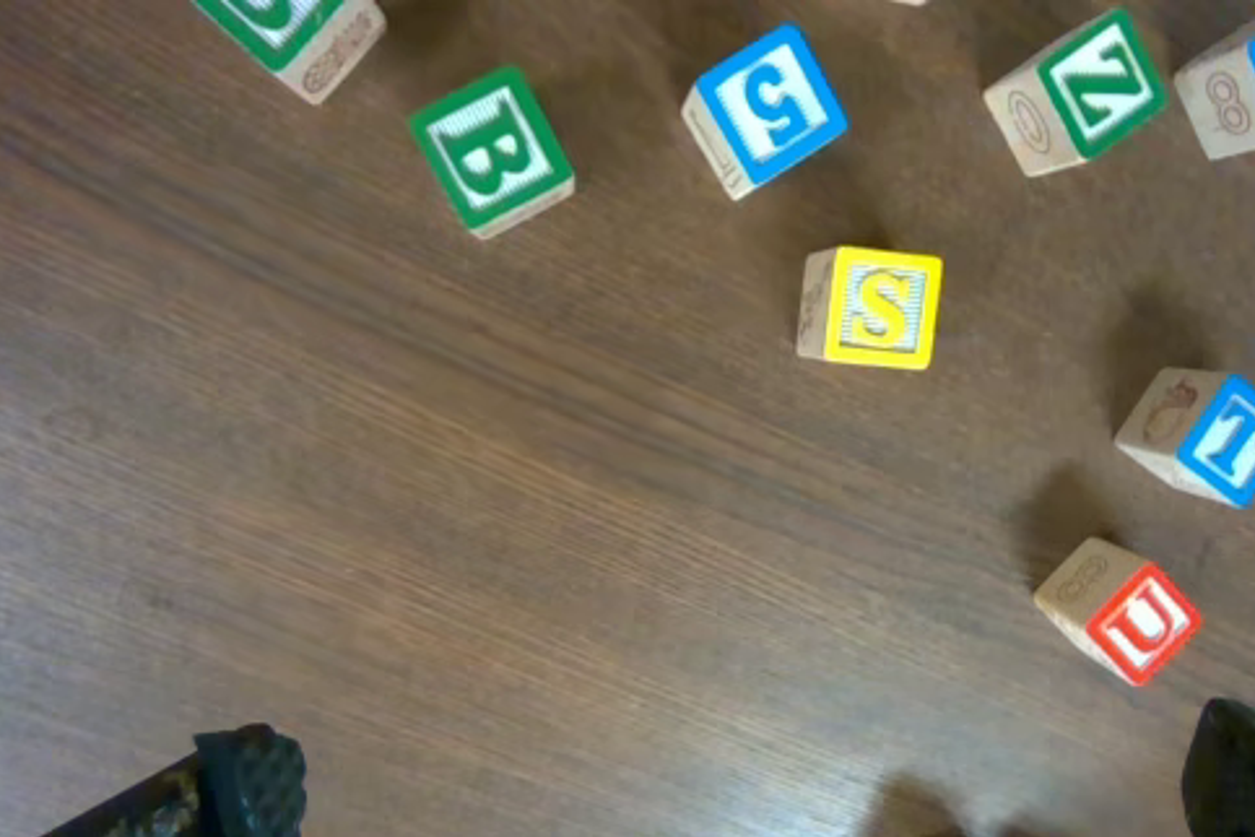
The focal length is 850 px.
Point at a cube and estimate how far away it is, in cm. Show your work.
Location: (869, 287)
Endpoints: (863, 362), (875, 251)
Span in the image = √((875 − 863)² + (362 − 251)²) = 112 px
Actual span ≈ 2.9 cm
Depth = focal length × actual span / span in the image = 850 × 2.9 / 112 = 22.0 cm
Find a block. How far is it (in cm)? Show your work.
Location: (760, 107)
Endpoints: (731, 58), (794, 163)
Span in the image = √((794 − 731)² + (163 − 58)²) = 122 px
Actual span ≈ 3.0 cm
Depth = focal length × actual span / span in the image = 850 × 3.0 / 122 = 20.9 cm
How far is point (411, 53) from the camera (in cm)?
22.6
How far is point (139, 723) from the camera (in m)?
0.247
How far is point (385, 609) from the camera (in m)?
0.252
